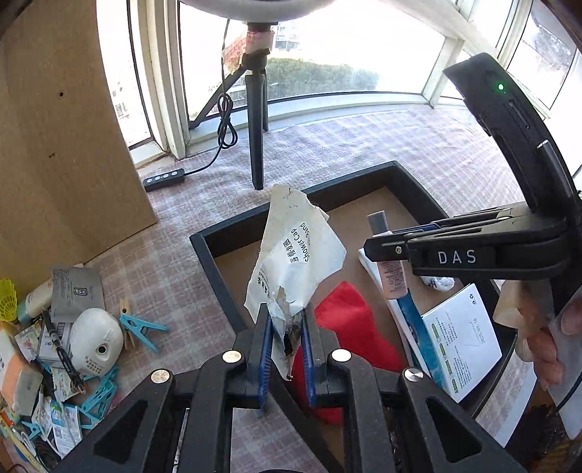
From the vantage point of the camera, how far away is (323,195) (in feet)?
0.901

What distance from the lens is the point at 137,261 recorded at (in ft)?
0.766

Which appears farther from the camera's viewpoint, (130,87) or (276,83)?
(276,83)

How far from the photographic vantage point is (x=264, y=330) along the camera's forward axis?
92 millimetres

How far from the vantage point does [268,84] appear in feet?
1.238

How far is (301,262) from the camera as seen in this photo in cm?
10.0

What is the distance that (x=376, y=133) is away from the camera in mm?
442

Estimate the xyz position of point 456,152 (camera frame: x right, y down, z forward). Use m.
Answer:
(0.442, -0.232, 0.491)

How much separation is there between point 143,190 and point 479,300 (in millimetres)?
431

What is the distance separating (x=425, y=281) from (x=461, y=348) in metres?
0.097

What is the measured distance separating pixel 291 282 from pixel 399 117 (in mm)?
611

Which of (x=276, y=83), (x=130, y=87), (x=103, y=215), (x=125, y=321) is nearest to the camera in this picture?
(x=125, y=321)

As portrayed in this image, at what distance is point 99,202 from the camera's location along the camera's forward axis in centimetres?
19.4

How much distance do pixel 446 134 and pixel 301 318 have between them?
71.3 cm

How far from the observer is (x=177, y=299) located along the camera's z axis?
220mm

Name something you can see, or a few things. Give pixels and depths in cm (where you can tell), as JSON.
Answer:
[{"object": "yellow shuttlecock", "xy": [2, 299]}, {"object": "white egg-shaped gadget", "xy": [95, 342], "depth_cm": 13.7}, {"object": "blue-and-white leaflet", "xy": [464, 334], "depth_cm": 19.8}, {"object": "orange packet", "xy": [10, 368]}, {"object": "torn white paper packet", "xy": [295, 257], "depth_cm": 10.1}]

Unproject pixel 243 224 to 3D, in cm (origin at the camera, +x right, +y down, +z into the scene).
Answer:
(-4.7, -1.2, 23.4)

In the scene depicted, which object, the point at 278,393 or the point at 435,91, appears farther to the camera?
the point at 435,91
